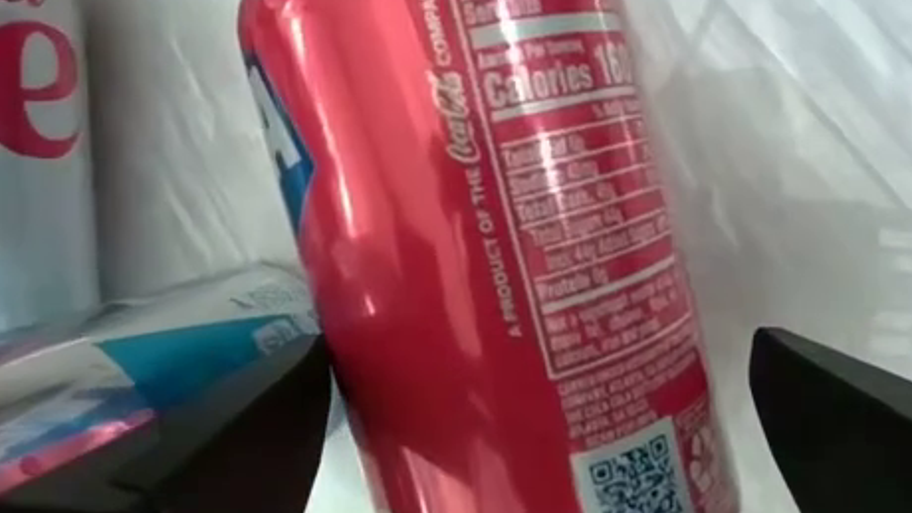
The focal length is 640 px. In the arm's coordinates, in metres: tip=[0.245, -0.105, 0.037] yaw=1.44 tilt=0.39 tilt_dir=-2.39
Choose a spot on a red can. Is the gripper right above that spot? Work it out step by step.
Red can: pixel (484, 246)
Spot straight below the gripper: (542, 371)
Offset right in the image ≈ -0.004 m
Offset up in the image ≈ 0.023 m
Image right, in the arm's axes = (cos(yaw), sin(yaw)) = (cos(1.44), sin(1.44)) = (0.130, 0.991)
Image up, in the arm's axes = (-sin(yaw), cos(yaw)) = (-0.991, 0.130)
Move = offset right × image right + offset up × image up = -0.004 × (0.130, 0.991) + 0.023 × (-0.991, 0.130) = (-0.023, -0.001) m
Target = tip + move = (0.245, -0.105) + (-0.023, -0.001) = (0.222, -0.106) m
Length of the move = √((-0.023)² + (-0.001)²) = 0.023 m
Lined up (within 0.02 m)? 0.023 ≥ 0.02, so no
